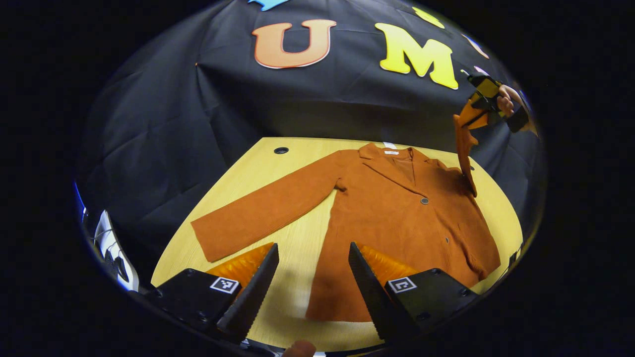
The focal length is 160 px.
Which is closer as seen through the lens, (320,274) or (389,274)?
(389,274)

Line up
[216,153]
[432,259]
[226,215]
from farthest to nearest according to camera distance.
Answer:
[216,153] → [226,215] → [432,259]

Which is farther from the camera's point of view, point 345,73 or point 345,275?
point 345,73

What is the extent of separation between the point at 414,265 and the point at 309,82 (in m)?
0.591

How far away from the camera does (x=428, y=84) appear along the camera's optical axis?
1.103ft

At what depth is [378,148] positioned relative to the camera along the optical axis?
515 millimetres

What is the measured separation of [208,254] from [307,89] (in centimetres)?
56.3

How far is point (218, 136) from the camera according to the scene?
570 mm

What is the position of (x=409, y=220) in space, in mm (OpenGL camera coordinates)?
(185, -87, -265)

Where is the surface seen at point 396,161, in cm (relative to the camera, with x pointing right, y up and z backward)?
(25.5, 7.2, -45.1)

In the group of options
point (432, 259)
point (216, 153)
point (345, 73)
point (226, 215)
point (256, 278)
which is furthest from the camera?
point (216, 153)

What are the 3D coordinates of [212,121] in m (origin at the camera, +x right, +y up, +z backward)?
(-0.434, 0.289, -0.514)

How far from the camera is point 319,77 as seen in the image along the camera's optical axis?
39.9 cm

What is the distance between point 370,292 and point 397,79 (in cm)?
58.5

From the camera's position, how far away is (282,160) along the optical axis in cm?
46.5

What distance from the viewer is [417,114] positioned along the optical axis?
1.430 feet

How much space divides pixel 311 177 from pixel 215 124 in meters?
0.510

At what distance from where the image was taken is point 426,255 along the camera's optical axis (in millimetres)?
193

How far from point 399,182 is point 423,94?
37.8 centimetres

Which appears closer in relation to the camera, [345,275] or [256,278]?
[256,278]

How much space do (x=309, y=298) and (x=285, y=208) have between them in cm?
19.2

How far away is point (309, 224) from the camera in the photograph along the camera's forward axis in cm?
27.1

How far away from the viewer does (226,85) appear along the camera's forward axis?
42.5 centimetres
